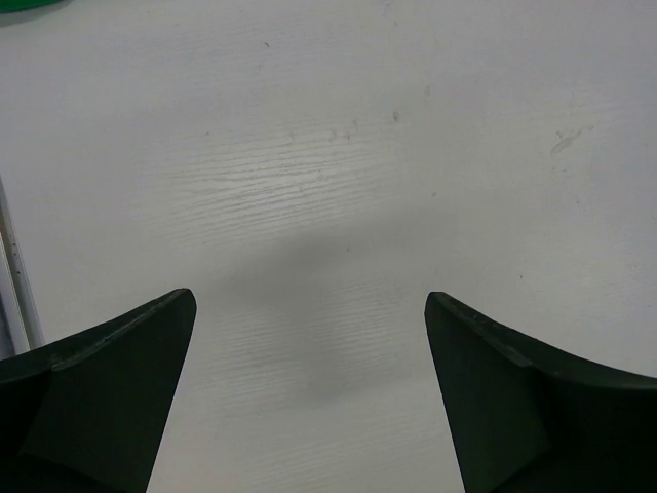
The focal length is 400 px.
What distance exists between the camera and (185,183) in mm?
277

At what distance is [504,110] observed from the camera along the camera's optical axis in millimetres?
291

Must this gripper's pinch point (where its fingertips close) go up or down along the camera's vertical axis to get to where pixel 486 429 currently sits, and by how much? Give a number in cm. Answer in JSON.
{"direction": "down", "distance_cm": 2.5}

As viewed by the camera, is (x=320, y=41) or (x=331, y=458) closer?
(x=320, y=41)

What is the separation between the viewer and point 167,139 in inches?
10.78

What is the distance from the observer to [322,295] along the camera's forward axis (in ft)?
0.956

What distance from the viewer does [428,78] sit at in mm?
285

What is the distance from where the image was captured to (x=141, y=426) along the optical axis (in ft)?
0.356

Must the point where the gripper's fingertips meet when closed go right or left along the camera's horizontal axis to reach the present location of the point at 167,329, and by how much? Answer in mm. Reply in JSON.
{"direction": "left", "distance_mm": 44}

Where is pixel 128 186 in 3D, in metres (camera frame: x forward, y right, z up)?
(0.274, -0.134, 0.046)

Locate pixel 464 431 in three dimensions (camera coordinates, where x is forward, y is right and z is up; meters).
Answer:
(0.110, 0.039, -0.049)

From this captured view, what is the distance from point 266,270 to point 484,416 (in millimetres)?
208

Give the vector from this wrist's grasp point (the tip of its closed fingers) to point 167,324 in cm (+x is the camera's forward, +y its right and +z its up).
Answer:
(-2.3, -4.4, -0.6)

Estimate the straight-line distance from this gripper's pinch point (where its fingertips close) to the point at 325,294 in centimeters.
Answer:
14.3

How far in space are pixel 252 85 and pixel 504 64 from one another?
0.183m

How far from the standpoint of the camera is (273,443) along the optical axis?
29.7 centimetres

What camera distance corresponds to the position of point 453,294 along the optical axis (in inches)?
11.79

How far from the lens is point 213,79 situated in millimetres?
273

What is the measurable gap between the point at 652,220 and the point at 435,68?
0.676 feet

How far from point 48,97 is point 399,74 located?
24.0 centimetres

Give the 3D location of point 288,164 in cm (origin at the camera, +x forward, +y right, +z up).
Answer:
(28.2, -2.5, 6.2)

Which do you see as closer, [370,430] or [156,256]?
[156,256]

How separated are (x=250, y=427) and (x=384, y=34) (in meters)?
0.299

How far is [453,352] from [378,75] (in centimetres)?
22.5

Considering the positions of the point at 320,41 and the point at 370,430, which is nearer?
the point at 320,41
